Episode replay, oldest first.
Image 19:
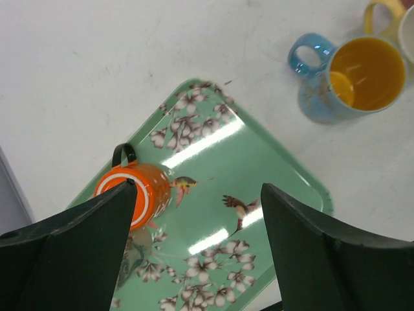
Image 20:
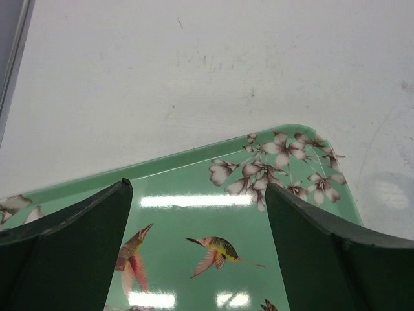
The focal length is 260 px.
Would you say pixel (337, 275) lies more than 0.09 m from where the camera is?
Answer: No
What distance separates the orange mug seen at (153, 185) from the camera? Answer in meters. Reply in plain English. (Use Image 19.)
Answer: Looks like 0.328 m.
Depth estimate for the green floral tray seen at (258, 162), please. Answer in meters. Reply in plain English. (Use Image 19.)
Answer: Maybe 0.392 m.
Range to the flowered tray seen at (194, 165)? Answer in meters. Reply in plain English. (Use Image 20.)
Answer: Roughly 0.281 m from the viewpoint.
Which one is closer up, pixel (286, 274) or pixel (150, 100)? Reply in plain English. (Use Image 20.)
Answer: pixel (286, 274)
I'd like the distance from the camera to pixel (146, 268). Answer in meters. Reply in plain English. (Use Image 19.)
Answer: Approximately 0.408 m.
